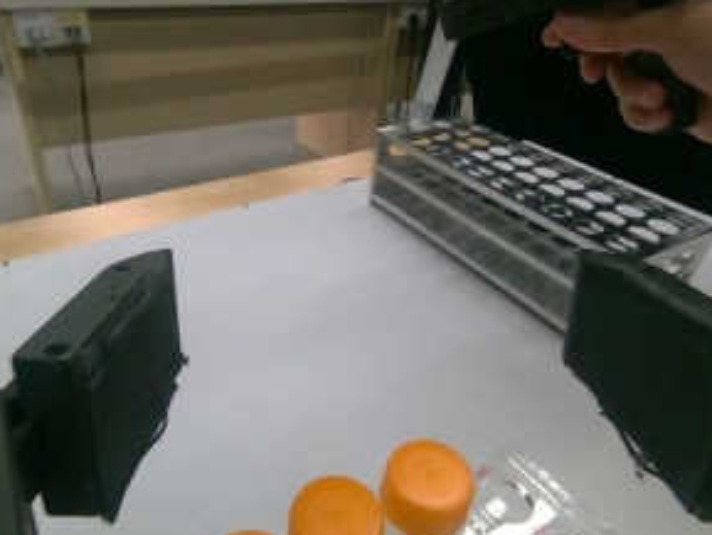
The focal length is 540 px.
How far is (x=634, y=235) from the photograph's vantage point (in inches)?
13.52

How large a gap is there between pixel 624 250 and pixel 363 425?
7.27 inches

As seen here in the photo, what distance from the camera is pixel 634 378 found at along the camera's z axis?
0.288 feet

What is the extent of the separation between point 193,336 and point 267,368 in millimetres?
56

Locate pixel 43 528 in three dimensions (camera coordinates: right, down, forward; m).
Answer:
(-0.137, 0.114, 0.221)

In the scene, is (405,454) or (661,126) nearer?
(405,454)

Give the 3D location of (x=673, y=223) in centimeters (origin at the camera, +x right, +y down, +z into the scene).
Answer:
(20.9, -2.9, 36.8)

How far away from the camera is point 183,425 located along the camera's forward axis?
276mm

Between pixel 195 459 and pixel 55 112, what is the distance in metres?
1.434

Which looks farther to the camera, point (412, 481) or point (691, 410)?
point (412, 481)

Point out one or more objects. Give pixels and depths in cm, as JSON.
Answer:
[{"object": "long rack", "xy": [535, 210], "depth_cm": 36.2}]

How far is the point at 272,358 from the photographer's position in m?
0.325

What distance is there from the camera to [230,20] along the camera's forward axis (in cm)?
151.2

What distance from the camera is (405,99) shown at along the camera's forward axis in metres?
1.952

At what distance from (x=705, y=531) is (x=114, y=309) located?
294mm

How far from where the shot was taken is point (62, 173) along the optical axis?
66.20 inches

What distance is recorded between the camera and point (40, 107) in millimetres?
1358

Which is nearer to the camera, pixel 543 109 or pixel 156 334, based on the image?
pixel 156 334
